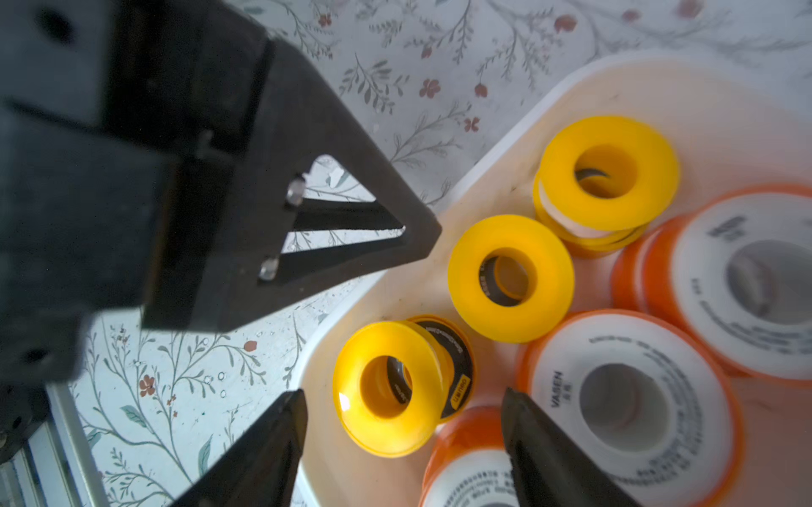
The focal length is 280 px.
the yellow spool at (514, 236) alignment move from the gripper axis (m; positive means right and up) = 0.05, 0.03
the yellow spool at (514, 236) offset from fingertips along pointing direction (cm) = 7
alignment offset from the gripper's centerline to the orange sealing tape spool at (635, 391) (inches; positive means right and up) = 4, -1
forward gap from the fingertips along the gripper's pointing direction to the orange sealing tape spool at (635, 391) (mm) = 27
